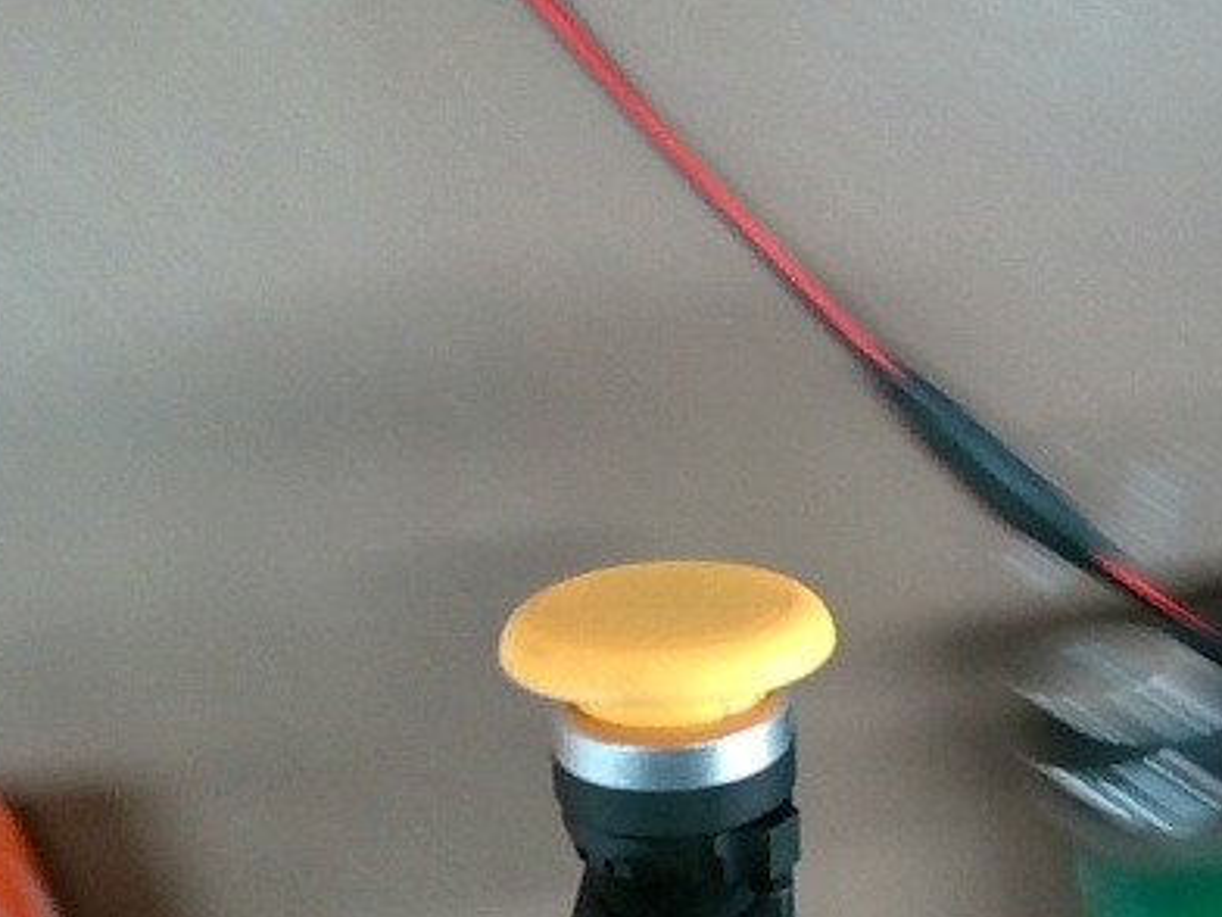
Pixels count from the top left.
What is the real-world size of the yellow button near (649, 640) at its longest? 3.8 cm
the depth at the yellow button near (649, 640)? 13.5 cm
